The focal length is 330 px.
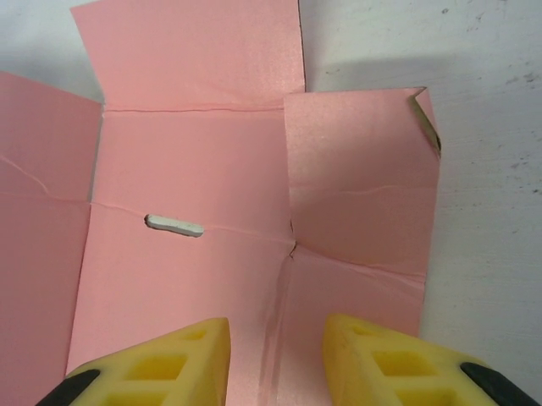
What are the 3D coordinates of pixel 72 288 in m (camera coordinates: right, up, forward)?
(-0.080, -0.034, 0.130)

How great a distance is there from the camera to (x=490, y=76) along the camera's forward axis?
0.268 ft

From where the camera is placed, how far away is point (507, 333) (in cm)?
7.5

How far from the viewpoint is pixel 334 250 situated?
0.090 metres

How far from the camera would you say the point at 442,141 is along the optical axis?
86mm

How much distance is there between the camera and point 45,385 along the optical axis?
0.127 meters

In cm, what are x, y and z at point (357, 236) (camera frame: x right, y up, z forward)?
(2.2, -0.9, 8.7)

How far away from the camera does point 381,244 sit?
8.5cm

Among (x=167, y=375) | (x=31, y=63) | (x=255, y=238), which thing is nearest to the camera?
(x=167, y=375)

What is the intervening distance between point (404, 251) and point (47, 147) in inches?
5.17

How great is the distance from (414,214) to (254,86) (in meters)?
0.060

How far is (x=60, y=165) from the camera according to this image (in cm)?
12.7

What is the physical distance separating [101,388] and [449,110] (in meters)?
0.100

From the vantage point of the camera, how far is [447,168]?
8.5cm

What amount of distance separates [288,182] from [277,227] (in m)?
0.014

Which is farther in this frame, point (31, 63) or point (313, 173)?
point (31, 63)

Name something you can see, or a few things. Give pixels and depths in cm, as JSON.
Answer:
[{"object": "sheet", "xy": [195, 169], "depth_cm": 11.1}]
